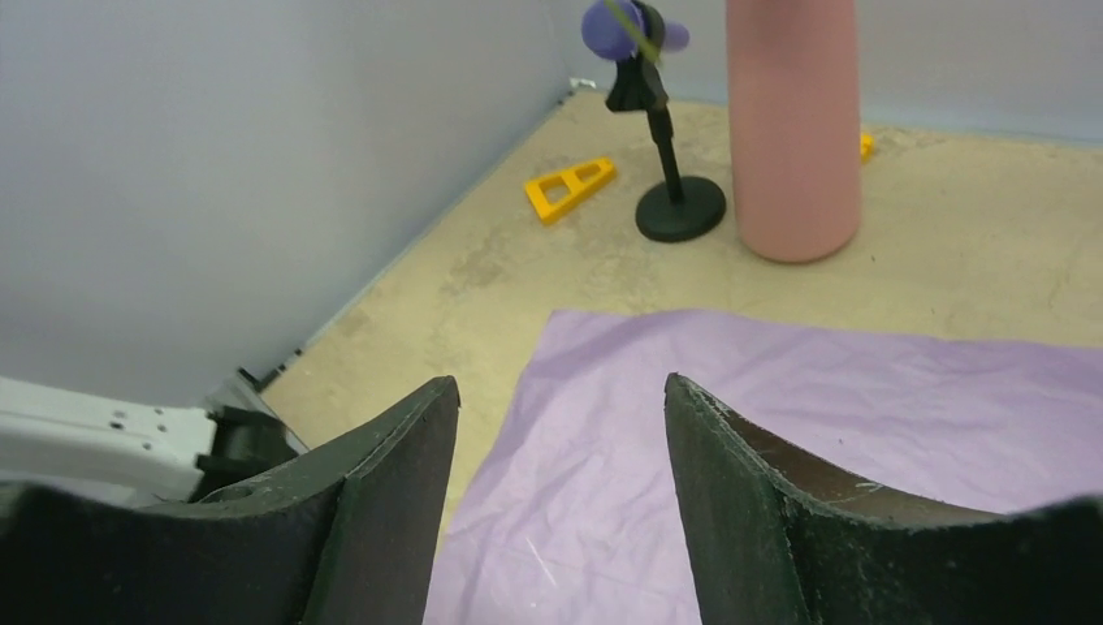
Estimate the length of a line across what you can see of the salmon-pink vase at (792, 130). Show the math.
Real size ≈ 10.7 cm
Edge pixels: (731, 132), (858, 128)
Size in pixels = √((858 - 731)² + (132 - 128)²) = 127 px
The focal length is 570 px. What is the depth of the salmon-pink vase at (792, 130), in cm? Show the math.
Depth = focal length × real size / size in pixels = 570 × 10.7 / 127 = 48.0 cm
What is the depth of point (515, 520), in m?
0.50
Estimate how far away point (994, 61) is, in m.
0.59
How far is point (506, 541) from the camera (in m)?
0.49
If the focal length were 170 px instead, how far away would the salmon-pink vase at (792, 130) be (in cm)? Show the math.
Depth = focal length × real size / size in pixels = 170 × 10.7 / 127 = 14.3 cm
